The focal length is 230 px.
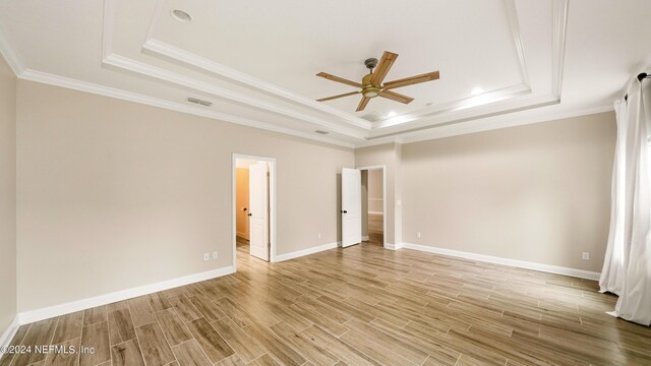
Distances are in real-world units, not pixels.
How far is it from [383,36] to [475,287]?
379 centimetres

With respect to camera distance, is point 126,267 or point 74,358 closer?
point 74,358

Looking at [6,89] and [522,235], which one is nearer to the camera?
[6,89]

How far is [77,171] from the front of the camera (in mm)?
2957

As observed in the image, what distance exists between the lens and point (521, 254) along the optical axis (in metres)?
4.52

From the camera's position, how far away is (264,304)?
10.3 ft

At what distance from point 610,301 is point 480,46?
376 cm

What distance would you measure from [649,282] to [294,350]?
12.5 feet

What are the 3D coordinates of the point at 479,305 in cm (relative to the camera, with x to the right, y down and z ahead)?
(201, 160, 306)

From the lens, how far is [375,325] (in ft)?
8.64

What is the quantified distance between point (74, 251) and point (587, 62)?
636cm

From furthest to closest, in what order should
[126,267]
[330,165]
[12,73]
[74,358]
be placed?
[330,165], [126,267], [12,73], [74,358]

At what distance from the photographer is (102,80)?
9.72 ft

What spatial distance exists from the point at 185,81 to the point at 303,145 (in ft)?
9.45

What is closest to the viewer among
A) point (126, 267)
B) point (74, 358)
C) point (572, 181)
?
point (74, 358)

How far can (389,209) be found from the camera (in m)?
6.13

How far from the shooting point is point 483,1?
1952 mm

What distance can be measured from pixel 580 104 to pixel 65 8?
640 cm

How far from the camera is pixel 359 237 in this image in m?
6.81

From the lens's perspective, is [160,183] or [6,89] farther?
[160,183]

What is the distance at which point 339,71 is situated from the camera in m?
3.02

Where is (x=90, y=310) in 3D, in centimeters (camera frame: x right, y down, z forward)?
(-295, 160, 293)

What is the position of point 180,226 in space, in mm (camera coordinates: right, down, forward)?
(-2314, 690, 3736)
